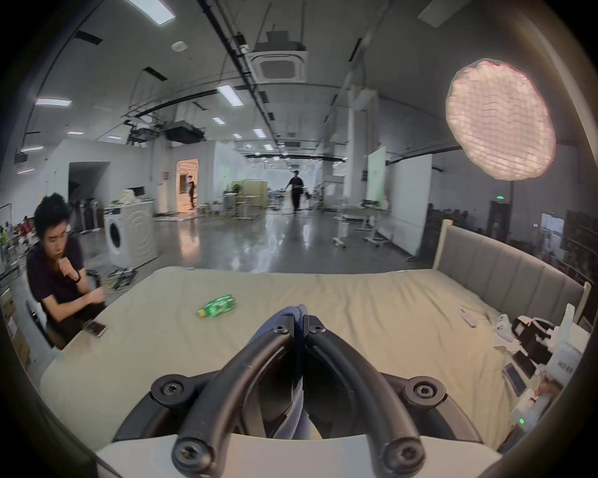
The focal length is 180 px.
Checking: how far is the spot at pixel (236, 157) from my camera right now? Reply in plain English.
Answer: 681 centimetres, roughly.
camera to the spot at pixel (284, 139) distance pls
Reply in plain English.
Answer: 757 centimetres.
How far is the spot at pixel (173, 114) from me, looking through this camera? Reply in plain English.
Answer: Roughly 455 centimetres.
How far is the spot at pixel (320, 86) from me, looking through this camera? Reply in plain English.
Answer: I'd estimate 465 centimetres.
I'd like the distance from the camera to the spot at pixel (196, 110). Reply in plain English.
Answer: 501 centimetres from the camera.
